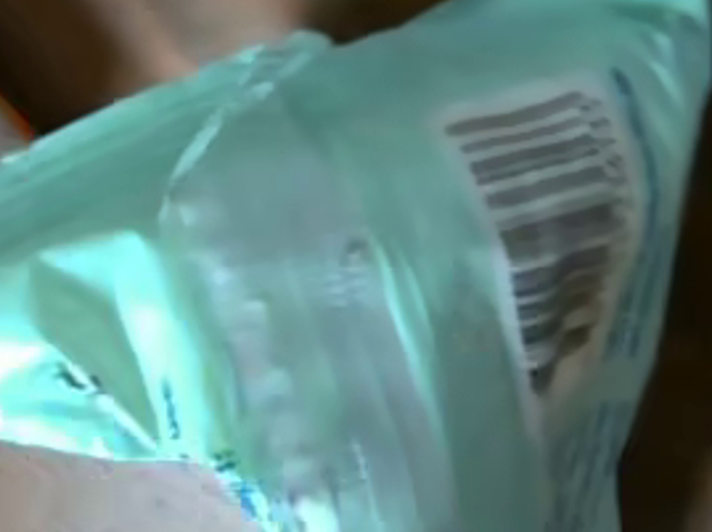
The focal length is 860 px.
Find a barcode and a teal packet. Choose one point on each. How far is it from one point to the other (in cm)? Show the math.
Barcode: pixel (543, 144), depth ≈ 7.0 cm
Teal packet: pixel (303, 279), depth ≈ 6.4 cm
Difference in the image plane ≈ 2.2 cm
Depth difference = 7.0 - 6.4 = 0.6 cm
Total distance = √(difference in the image plane² + depth difference²) = √(2.2² + 0.6²) = 2.3 cm
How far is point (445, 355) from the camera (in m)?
0.066
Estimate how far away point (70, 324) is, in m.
0.067
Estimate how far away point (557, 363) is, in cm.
7.1
